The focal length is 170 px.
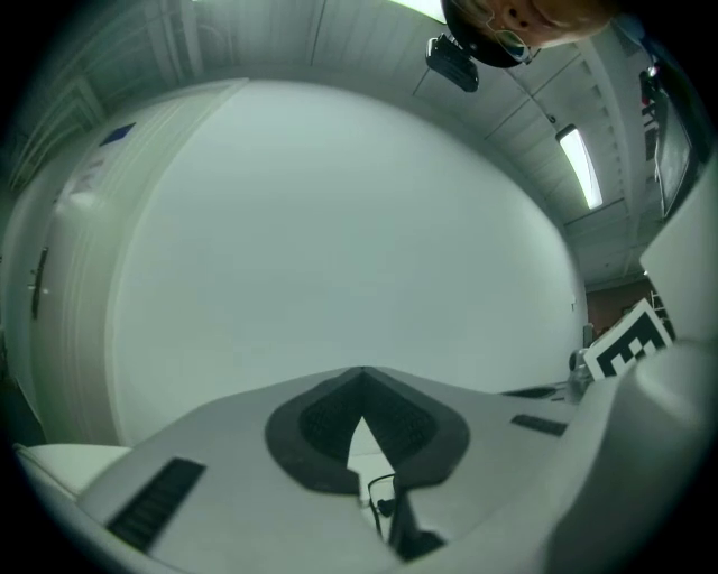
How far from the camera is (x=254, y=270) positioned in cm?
29.3

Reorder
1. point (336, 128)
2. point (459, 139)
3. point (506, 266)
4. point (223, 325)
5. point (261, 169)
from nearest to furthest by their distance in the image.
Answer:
1. point (223, 325)
2. point (261, 169)
3. point (336, 128)
4. point (506, 266)
5. point (459, 139)

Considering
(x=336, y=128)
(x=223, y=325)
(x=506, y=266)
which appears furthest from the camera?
(x=506, y=266)

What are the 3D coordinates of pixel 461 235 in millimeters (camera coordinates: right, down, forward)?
(336, -163, 500)

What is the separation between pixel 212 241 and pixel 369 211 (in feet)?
1.176

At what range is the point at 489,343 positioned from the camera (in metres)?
0.461

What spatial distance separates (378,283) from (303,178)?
1.016 feet

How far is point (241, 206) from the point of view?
302 millimetres

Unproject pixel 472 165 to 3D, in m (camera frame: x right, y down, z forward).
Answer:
(0.577, -0.615, 0.663)

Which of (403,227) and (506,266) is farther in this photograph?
(506,266)

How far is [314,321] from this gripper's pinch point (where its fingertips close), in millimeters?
226

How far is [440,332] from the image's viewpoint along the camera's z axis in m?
0.403

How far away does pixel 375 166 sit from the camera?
17.34 inches

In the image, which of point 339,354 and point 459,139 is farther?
point 459,139

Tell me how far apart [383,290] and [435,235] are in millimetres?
247

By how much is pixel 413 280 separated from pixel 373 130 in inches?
21.77

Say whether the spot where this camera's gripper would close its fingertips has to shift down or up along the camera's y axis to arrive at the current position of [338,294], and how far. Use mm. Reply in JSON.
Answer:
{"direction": "up", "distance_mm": 35}

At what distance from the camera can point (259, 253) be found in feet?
0.989

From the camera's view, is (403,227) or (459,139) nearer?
(403,227)

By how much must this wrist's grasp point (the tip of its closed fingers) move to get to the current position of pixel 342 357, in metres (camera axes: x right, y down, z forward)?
(-0.042, 0.089, 0.209)

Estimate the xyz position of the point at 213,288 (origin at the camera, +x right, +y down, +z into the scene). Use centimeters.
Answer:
(-27.6, 0.6, 26.2)

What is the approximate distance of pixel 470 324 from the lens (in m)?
0.444

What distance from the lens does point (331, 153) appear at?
40.1 centimetres

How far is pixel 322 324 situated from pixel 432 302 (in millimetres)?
275

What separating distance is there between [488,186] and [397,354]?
92.6 centimetres

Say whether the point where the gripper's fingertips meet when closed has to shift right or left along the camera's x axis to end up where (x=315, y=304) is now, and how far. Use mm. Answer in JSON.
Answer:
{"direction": "left", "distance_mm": 94}

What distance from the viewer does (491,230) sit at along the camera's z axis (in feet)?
1.911
